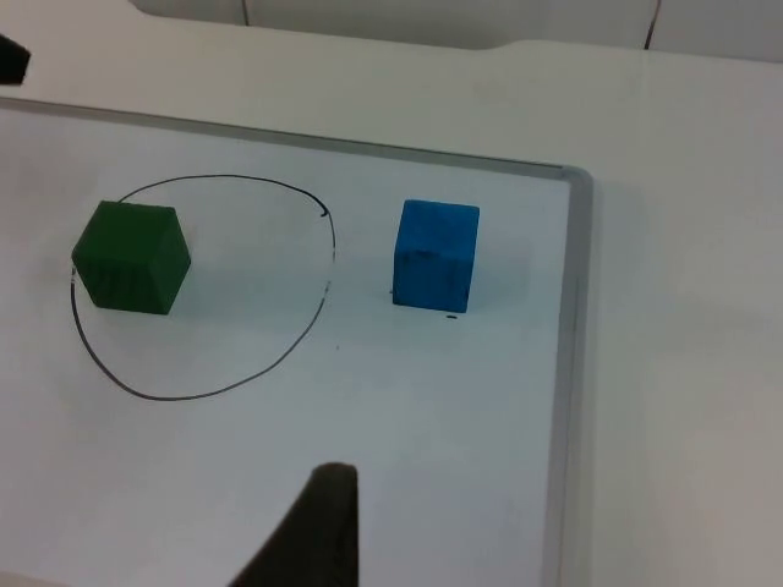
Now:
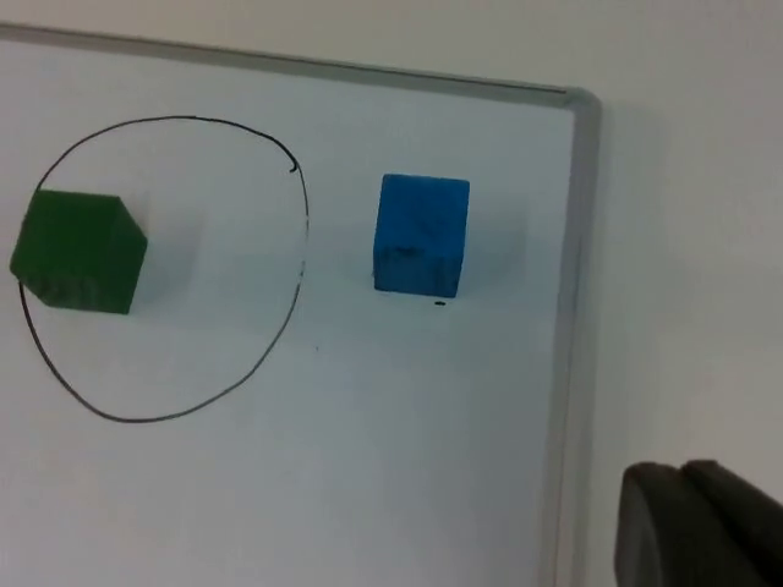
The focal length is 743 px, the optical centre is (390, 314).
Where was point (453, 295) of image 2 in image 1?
[463, 310]
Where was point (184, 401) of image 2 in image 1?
[211, 386]
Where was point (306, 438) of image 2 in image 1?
[324, 419]
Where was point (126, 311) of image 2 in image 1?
[166, 312]
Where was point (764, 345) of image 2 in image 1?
[750, 361]
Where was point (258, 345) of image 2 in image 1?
[284, 343]
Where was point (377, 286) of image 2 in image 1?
[395, 301]
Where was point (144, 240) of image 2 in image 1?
[189, 258]
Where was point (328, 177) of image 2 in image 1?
[354, 221]
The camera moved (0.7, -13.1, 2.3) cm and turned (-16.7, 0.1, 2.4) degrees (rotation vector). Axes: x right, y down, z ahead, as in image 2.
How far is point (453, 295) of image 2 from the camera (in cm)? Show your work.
Same point in image 1: (463, 310)
Lens distortion: small
Corrected for the turn = (463, 310) rotated by (16.7, -0.1, -2.4) degrees = (460, 84)
Disparity in y = 84 - 295 = -211 px
Pixels from centre = 84 - 314 = -230 px
Depth = (focal length * move down - pixels from centre * move ahead) / disparity = (743 * (-13.1) - (-230) * 2.3) / (-211) = (-9733.3 - (-529)) / (-211) = -9204.3 / (-211) = 43.6 cm
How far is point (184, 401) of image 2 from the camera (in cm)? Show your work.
Same point in image 1: (211, 386)
Lens distortion: small
Corrected for the turn = (211, 386) rotated by (16.7, -0.1, -2.4) degrees = (206, 175)
Disparity in y = 175 - 401 = -226 px
Pixels from centre = 175 - 314 = -139 px
Depth = (focal length * move down - pixels from centre * move ahead) / disparity = (743 * (-13.1) - (-139) * 2.3) / (-226) = (-9733.3 - (-319.7)) / (-226) = -9413.6 / (-226) = 41.7 cm
